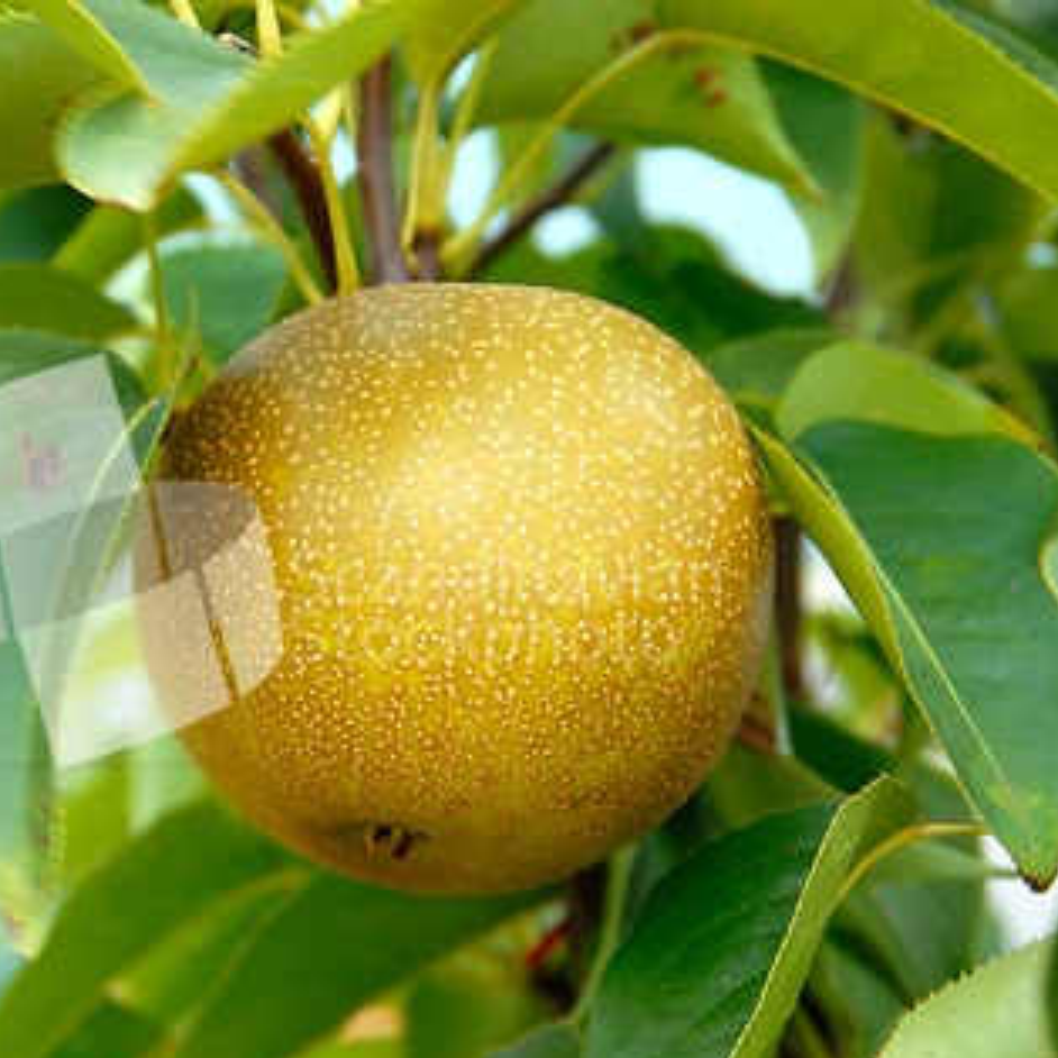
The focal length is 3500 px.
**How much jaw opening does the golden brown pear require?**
I'd estimate 8cm.

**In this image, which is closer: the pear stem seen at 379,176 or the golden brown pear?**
Pretty sure it's the golden brown pear.

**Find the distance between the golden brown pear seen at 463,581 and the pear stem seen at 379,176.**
roughly 10cm

